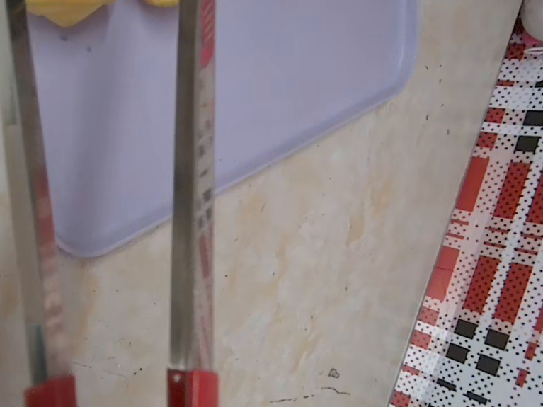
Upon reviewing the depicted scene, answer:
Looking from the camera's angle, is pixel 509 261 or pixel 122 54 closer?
pixel 122 54

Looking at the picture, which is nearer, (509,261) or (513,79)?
(509,261)

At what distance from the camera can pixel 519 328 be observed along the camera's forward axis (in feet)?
2.165

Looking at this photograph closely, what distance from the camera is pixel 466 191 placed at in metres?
0.732

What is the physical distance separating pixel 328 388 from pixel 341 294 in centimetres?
9.6

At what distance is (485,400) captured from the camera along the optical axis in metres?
0.654

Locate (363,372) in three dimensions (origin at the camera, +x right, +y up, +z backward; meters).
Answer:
(0.093, -0.176, -0.566)

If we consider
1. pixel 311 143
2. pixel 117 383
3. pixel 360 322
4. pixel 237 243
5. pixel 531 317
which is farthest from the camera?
pixel 531 317

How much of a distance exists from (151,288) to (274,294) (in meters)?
0.136

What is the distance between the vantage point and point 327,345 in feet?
1.632

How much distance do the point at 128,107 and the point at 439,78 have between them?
1.277 feet

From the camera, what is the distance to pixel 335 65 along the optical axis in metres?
0.418

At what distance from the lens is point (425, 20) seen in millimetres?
522

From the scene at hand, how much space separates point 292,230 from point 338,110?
98 millimetres

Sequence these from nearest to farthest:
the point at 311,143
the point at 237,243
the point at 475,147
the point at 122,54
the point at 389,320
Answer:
the point at 122,54
the point at 237,243
the point at 311,143
the point at 389,320
the point at 475,147

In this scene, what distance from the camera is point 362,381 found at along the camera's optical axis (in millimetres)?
570

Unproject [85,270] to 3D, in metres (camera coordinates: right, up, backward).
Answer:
(-0.109, -0.037, -0.262)

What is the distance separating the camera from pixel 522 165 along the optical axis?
0.712 metres

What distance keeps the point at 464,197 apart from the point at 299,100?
41.2 cm

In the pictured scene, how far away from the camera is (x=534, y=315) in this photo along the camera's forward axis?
2.156 feet

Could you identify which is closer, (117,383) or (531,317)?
(117,383)

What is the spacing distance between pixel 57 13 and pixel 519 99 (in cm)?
65.9

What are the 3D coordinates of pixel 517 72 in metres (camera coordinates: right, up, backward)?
(0.291, 0.151, -0.744)
